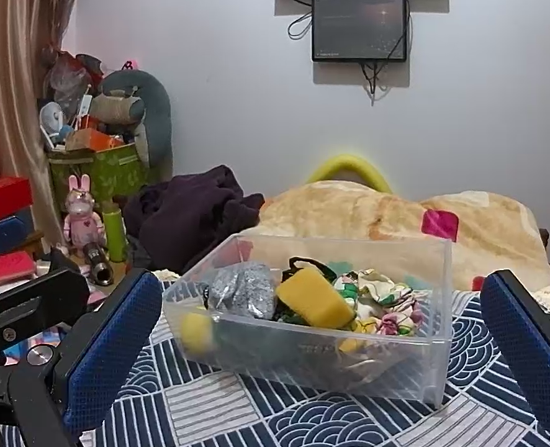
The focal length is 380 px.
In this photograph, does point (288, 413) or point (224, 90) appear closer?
point (288, 413)

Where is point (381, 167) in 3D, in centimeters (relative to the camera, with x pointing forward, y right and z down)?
(160.8, 46.0, -24.0)

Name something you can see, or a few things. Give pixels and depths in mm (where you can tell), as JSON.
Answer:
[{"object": "yellow sponge", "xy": [314, 297], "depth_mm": 293}, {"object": "yellow ball", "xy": [197, 330], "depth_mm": 332}, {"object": "blue-and-white patterned cloth", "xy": [329, 439], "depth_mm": 256}, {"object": "clear plastic bin", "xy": [428, 253]}]

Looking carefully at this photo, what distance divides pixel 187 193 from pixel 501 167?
128.3 cm

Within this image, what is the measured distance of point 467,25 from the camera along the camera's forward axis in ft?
4.13

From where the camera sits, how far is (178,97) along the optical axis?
6.003ft

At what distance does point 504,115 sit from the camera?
4.385 feet

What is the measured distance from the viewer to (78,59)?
176.4 cm

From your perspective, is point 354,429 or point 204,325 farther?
point 204,325

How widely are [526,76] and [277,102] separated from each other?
1110 mm

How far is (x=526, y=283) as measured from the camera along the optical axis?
1.983 feet

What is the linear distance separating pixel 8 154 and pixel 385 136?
179.1 cm

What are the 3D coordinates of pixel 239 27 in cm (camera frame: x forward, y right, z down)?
(159.8, -18.0, -89.2)

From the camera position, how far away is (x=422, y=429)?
24.7 centimetres

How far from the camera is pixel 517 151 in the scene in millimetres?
1367

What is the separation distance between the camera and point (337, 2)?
4.423 ft

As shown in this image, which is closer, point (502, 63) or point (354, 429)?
point (354, 429)

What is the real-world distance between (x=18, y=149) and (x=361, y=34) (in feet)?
5.51
